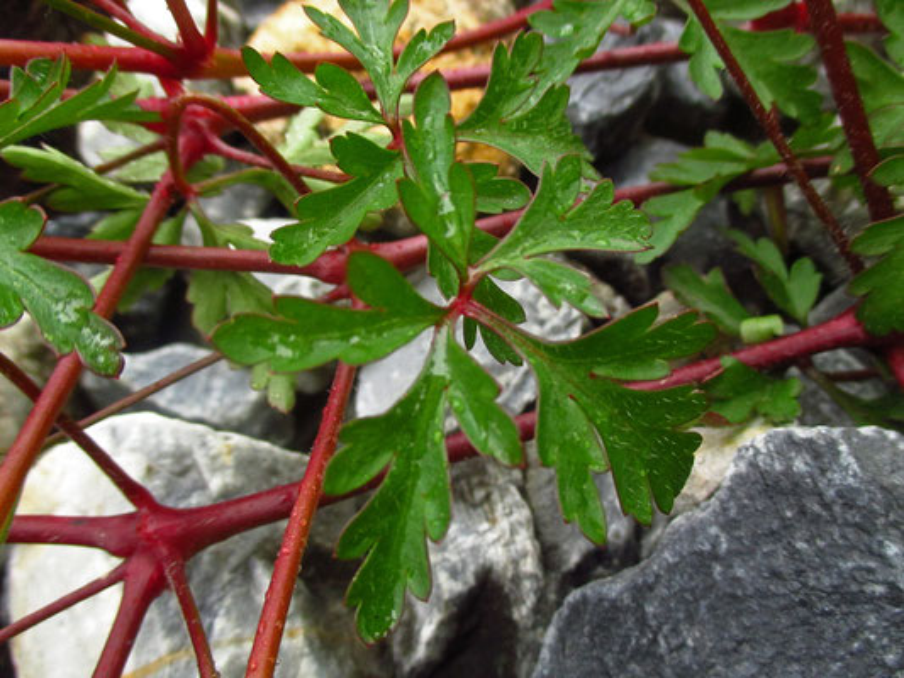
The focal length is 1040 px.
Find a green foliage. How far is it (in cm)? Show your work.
Pixel: (412, 480)
Edge pixels: (358, 629), (463, 351)
Size in pixels = √((463 - 358)² + (629 - 351)²) = 297 px
True size ≈ 2.1 cm
Depth = focal length · true size / size in pixels = 1040 · 2.1 / 297 = 7.4 cm
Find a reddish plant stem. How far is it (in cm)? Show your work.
Pixel: (334, 260)
Edge pixels: (36, 253), (823, 172)
Size in pixels = √((823 - 36)² + (253 - 172)²) = 791 px
True size ≈ 7.2 cm
Depth = focal length · true size / size in pixels = 1040 · 7.2 / 791 = 9.5 cm
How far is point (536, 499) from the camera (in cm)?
11.7
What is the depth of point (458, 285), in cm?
8.0
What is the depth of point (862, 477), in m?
0.086
